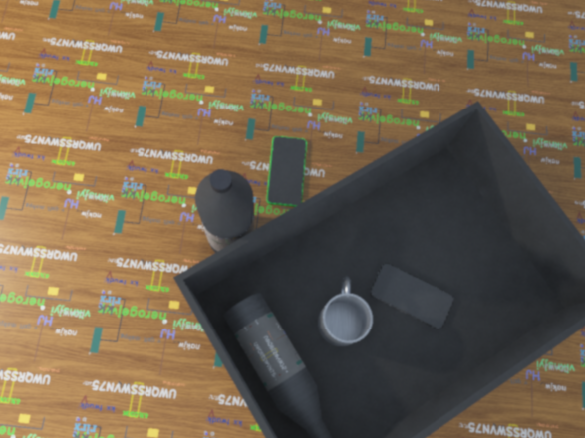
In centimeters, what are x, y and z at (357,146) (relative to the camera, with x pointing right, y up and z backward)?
(13.0, 14.5, -114.1)

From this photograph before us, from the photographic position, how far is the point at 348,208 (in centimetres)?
110.0

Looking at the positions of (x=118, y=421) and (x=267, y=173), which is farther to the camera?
(x=267, y=173)

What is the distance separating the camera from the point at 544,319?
3.478 feet

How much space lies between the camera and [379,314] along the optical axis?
3.430 feet

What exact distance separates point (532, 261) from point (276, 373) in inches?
21.08

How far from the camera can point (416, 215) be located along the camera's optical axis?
3.621 feet

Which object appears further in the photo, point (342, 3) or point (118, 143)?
point (342, 3)

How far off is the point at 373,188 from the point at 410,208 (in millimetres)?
84

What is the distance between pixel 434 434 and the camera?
994mm

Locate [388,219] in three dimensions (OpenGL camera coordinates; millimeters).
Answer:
(185, -1, -1098)

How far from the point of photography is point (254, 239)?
2.985 ft

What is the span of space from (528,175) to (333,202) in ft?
1.084

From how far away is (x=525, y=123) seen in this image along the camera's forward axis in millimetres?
1176

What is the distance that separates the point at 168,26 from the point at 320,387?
31.26 inches

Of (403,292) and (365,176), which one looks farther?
(403,292)

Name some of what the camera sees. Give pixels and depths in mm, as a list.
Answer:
- phone (286, 171): 1109 mm
- mug (345, 318): 1036 mm
- bottle (280, 369): 934 mm

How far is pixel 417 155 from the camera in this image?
3.461 ft
